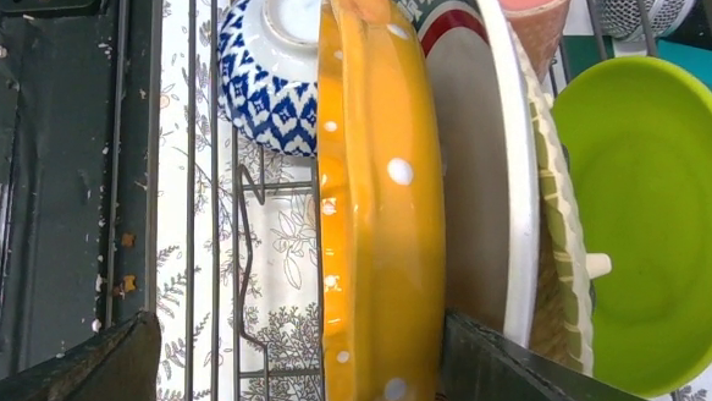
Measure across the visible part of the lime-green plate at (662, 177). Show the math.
Actual span ≈ 12.6 cm
Opposite edges: (639, 56), (690, 380)
Span in pixels = √((690 − 639)² + (380 − 56)²) = 328 px
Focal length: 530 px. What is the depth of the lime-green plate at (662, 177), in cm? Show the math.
Distance = focal length × actual span / span in pixels = 530 × 12.6 / 328 = 20.4 cm
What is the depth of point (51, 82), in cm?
35.4
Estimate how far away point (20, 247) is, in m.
0.33
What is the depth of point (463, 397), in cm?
12.3
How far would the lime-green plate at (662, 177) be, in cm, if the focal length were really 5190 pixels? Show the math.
Distance = focal length × actual span / span in pixels = 5190 × 12.6 / 328 = 199.4 cm
